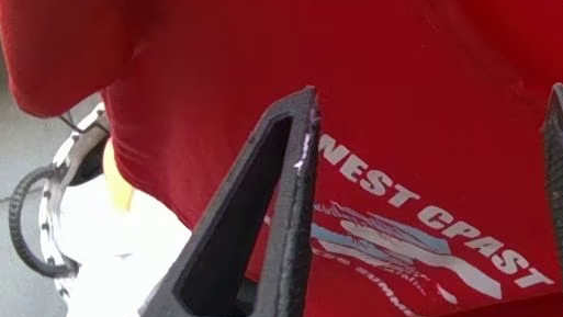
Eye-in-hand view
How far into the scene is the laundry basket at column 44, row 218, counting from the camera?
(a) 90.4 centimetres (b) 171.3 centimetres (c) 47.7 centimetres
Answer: a
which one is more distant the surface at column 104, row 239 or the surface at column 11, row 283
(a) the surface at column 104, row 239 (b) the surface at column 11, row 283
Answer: b
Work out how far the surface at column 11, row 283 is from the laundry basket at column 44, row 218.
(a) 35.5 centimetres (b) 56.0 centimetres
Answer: a
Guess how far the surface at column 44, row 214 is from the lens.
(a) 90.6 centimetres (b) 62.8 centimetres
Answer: a
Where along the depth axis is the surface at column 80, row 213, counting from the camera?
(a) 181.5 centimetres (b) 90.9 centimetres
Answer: b
